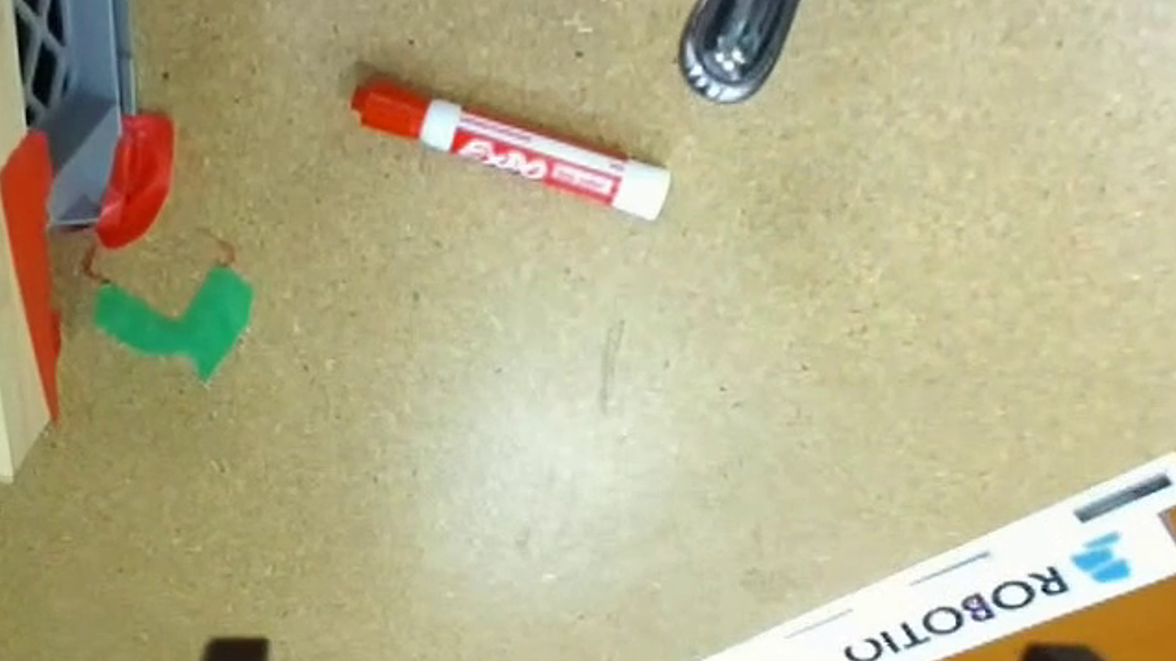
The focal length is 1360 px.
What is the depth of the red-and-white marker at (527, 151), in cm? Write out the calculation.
Real size: about 12.4 cm
Edge pixels: (355, 94), (664, 197)
Size in pixels = sqrt((664 - 355)^2 + (197 - 94)^2) = 326 px
Distance = focal length * real size / size in pixels = 1360 * 12.4 / 326 = 51.7 cm
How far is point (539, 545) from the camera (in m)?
0.679
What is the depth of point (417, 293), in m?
0.592
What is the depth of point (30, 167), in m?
0.441
